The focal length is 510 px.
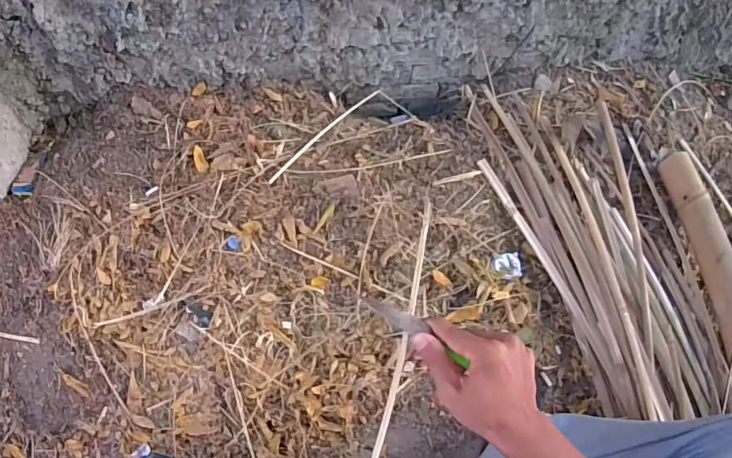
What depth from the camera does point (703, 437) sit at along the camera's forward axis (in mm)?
445

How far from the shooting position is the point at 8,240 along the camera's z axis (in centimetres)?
79.5

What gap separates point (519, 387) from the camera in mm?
416

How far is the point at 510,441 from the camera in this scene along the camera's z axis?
398 mm

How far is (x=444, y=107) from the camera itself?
1130 mm

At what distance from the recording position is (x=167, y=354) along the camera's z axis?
79.7cm

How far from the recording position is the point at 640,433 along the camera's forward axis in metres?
0.538

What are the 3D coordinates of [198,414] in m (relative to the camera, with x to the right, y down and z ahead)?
(-0.269, 0.305, 0.768)

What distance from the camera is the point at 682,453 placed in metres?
0.450

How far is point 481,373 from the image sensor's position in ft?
1.358
